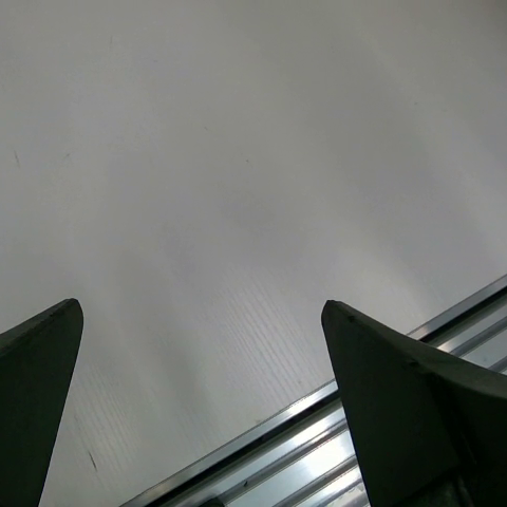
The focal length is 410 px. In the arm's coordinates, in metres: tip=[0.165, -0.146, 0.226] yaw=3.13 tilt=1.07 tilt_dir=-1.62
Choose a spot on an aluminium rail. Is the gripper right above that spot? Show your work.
Aluminium rail: at (327, 456)
Spot straight below the gripper: (191, 330)
Error right in the picture: about 0.118 m
Error up in the picture: about -0.106 m
Picture right, in the arm's axes = (cos(yaw), sin(yaw)) = (cos(3.13), sin(3.13)) = (-1.000, 0.012)
Picture up, in the arm's axes = (-sin(yaw), cos(yaw)) = (-0.012, -1.000)
Move = error right * picture right + error up * picture up = 0.118 * (-1.000, 0.012) + (-0.106) * (-0.012, -1.000) = (-0.117, 0.107) m
New position = tip + move = (0.165, -0.146) + (-0.117, 0.107) = (0.048, -0.039) m
Length of the move = sqrt((-0.117)^2 + 0.107^2) = 0.159 m
Lined up (within 0.02 m)? 0.159 >= 0.02, so no
